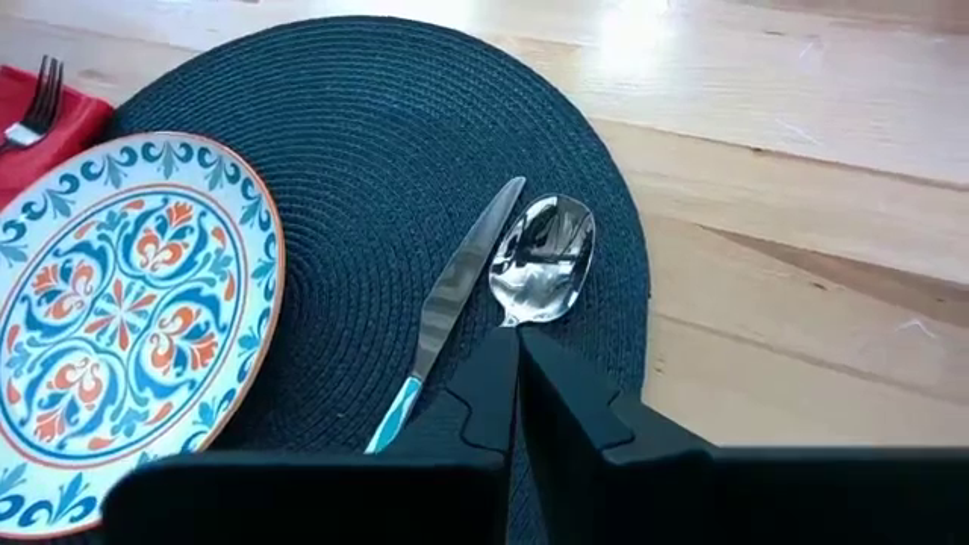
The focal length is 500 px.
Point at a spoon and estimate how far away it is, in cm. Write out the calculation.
Location: (542, 256)
Edge pixels: (501, 244), (581, 284)
Apparent size = sqrt((581 - 501)^2 + (284 - 244)^2) = 89 px
Physical size ≈ 3.8 cm
Distance = focal length * physical size / apparent size = 500 * 3.8 / 89 = 21.3 cm
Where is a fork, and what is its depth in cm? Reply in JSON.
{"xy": [24, 133], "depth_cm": 32.5}
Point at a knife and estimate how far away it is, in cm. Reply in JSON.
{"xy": [456, 282], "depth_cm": 23.4}
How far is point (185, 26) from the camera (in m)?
0.346
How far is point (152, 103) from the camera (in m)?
0.321
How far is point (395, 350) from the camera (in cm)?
23.0
